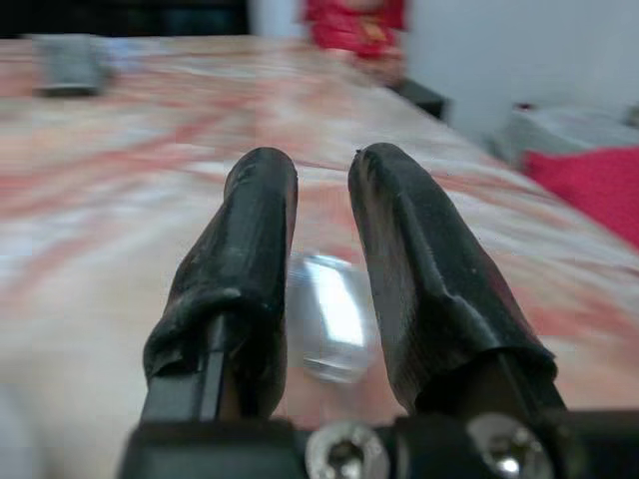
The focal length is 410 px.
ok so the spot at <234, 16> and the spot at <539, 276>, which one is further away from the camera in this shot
The spot at <234, 16>.

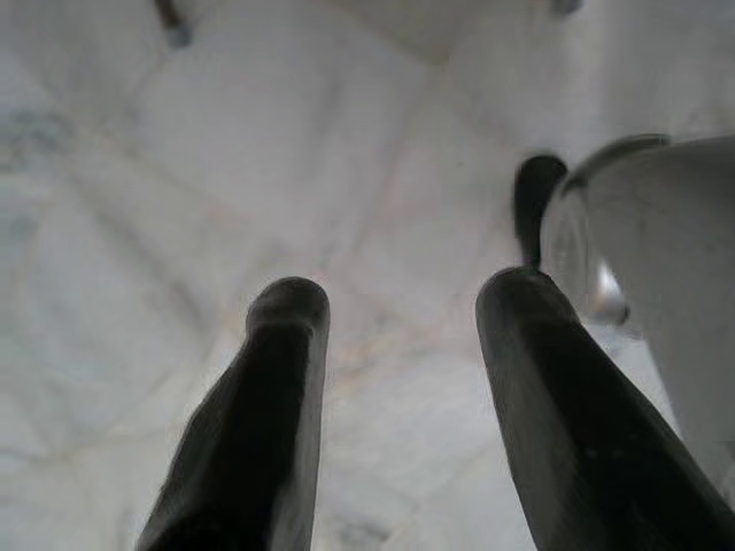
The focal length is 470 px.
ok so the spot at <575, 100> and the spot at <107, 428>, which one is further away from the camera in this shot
The spot at <107, 428>.

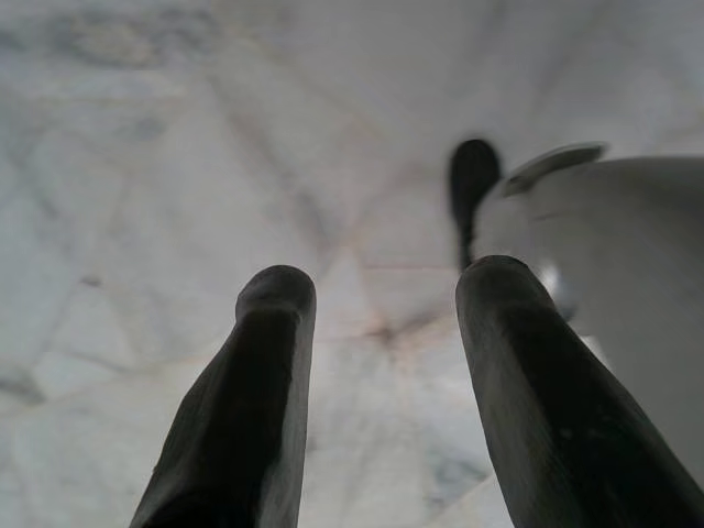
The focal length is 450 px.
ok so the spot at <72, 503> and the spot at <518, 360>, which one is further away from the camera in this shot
The spot at <72, 503>.

